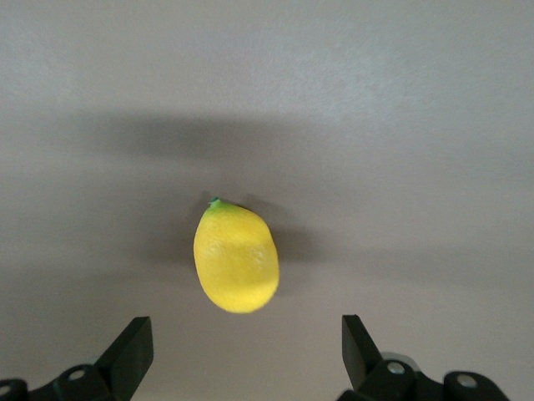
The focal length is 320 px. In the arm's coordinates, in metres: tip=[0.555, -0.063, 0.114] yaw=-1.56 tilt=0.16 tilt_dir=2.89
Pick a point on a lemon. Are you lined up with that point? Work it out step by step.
Lemon: at (236, 256)
Spot straight below the gripper: (256, 264)
Error right in the image ~ -0.013 m
Error up in the image ~ 0.006 m
Image right, in the arm's axes = (cos(yaw), sin(yaw)) = (cos(-1.56), sin(-1.56)) = (0.011, -1.000)
Image up, in the arm's axes = (-sin(yaw), cos(yaw)) = (1.000, 0.011)
Move = error right * image right + error up * image up = -0.013 * (0.011, -1.000) + 0.006 * (1.000, 0.011) = (0.006, 0.013) m
Target = tip + move = (0.555, -0.063) + (0.006, 0.013) = (0.561, -0.050) m
Distance to move = sqrt(0.006**2 + 0.013**2) = 0.014 m
Lined up (within 0.02 m)? 0.014 < 0.02, so yes
